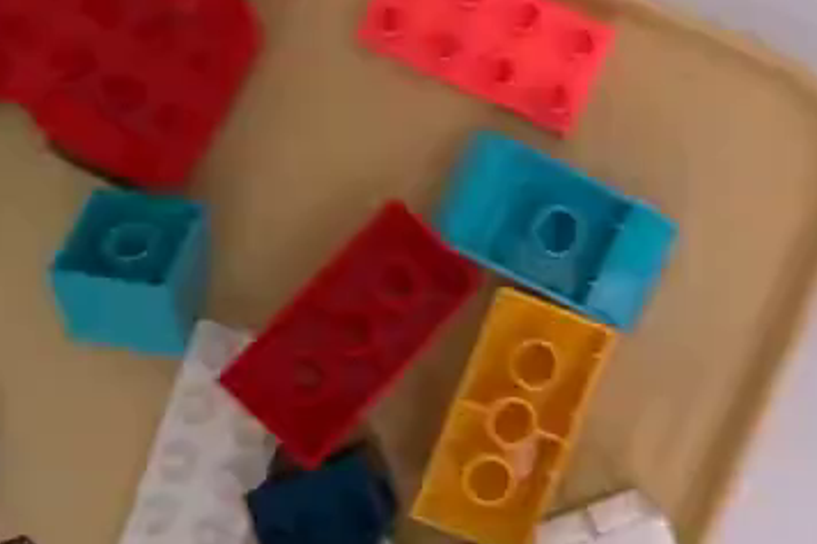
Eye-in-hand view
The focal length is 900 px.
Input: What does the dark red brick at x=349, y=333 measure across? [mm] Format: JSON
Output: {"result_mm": 33}
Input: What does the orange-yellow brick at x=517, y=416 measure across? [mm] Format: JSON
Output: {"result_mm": 33}
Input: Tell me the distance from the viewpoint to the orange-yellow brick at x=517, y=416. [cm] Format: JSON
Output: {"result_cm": 23.4}
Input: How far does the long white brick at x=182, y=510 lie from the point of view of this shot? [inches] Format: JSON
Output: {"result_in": 9.7}
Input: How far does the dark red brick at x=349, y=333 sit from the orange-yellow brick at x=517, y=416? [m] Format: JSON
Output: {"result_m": 0.049}
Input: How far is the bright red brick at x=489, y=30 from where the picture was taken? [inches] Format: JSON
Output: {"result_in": 9.6}
